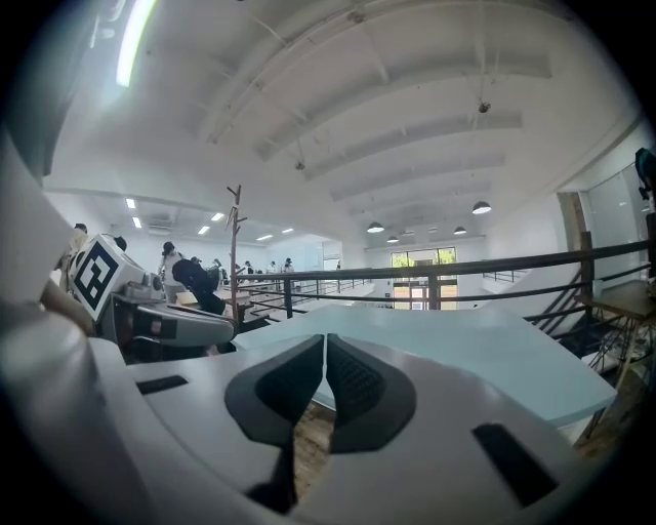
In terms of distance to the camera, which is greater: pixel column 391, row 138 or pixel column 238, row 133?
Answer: pixel column 391, row 138
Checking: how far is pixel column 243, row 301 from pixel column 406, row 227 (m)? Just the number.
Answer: 6.42
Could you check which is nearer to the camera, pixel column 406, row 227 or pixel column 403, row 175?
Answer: pixel column 403, row 175
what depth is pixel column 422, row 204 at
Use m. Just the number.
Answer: 4.89
